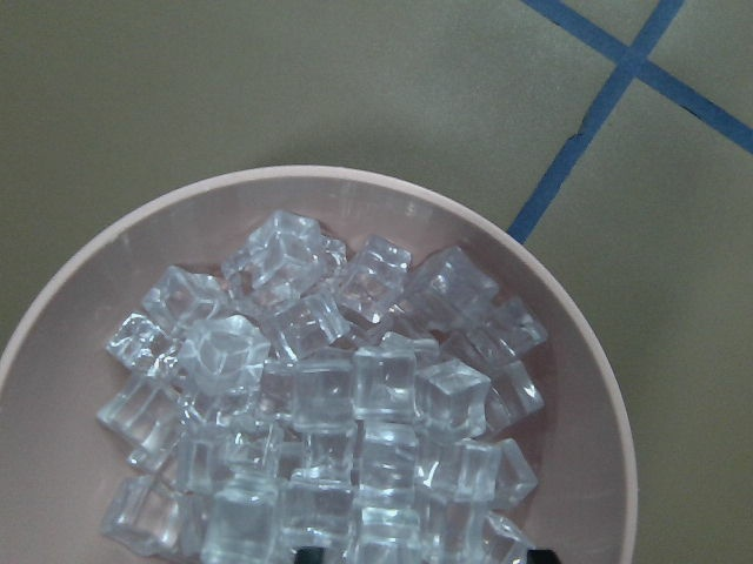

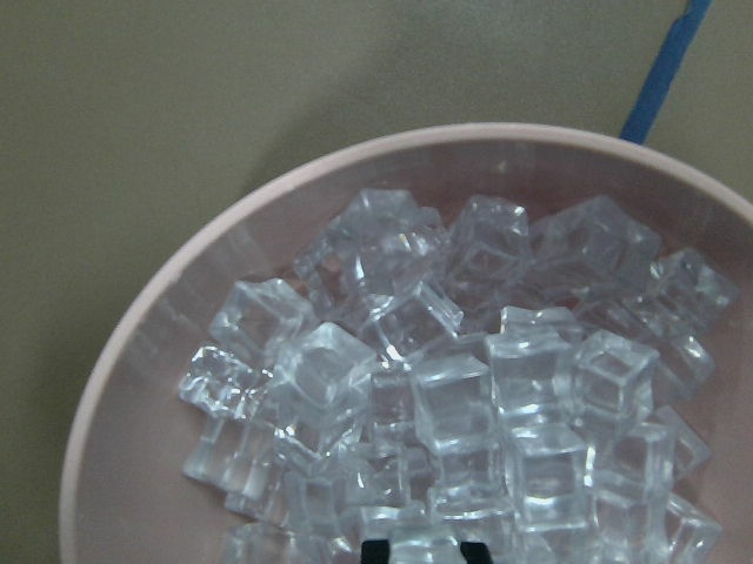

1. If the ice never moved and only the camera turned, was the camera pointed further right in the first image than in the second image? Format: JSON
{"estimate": "no"}
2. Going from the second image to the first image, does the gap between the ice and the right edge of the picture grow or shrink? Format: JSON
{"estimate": "shrink"}
